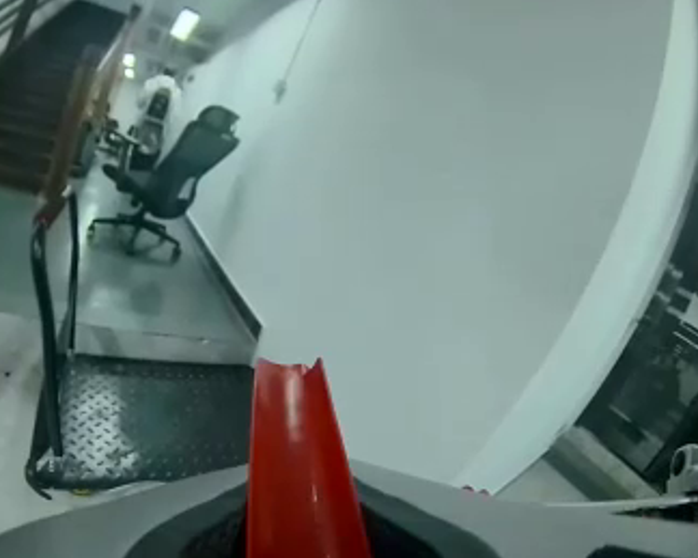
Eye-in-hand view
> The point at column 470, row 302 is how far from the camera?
That's 90 cm.
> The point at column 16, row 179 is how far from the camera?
That's 192 cm.
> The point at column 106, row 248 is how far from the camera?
That's 183 cm.
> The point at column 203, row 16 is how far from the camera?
That's 372 cm.
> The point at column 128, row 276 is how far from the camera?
That's 164 cm.
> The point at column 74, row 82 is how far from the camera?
That's 187 cm.
